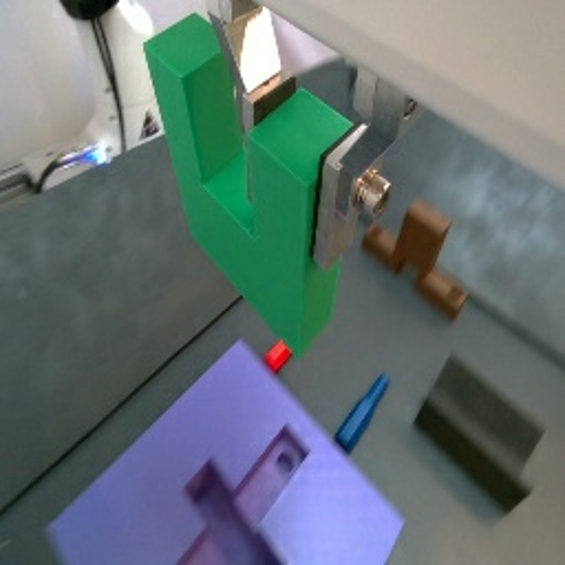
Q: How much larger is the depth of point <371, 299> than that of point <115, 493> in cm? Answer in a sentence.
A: That's about 23.9cm.
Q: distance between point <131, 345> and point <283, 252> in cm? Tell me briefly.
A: roughly 35.1cm
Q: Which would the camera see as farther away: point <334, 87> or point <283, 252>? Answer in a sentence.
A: The farther one is point <334, 87>.
